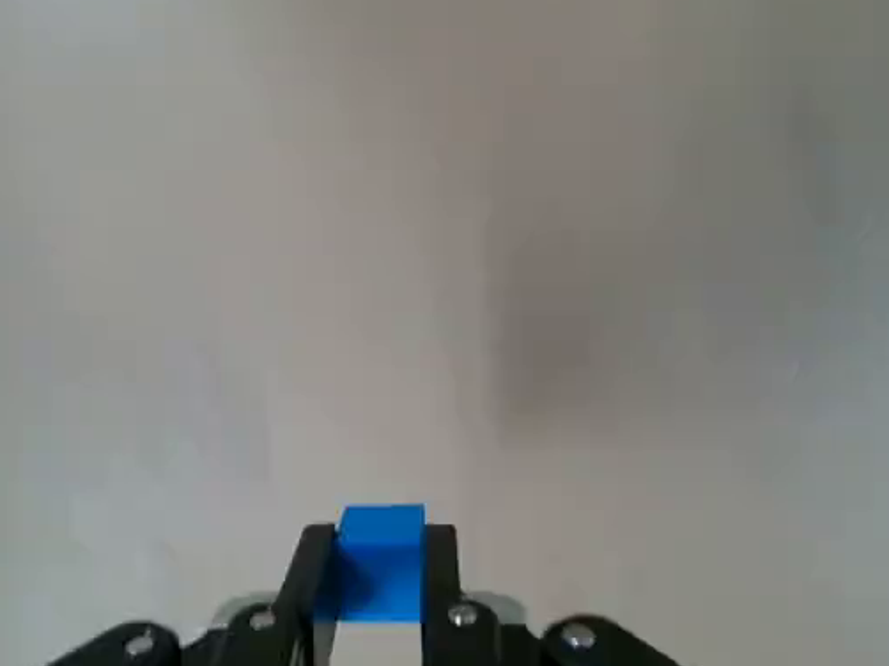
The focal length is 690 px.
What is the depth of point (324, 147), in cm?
25.0
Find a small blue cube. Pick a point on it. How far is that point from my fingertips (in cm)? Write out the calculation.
Where the fingertips would meet: pixel (384, 555), depth ≈ 15.6 cm
Small blue cube: pixel (379, 535), depth ≈ 14.0 cm
Ahead = object depth − fingertip depth = 14.0 − 15.6 = -1.6 cm
Right of the fingertips ≈ 0.0 cm
Down from the fingertips ≈ -0.9 cm
Total distance = √(ahead² + right² + down²) = √((-1.6)² + 0.0² + (-0.9)²) = 1.8 cm
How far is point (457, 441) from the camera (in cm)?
24.7
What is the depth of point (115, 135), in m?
0.254
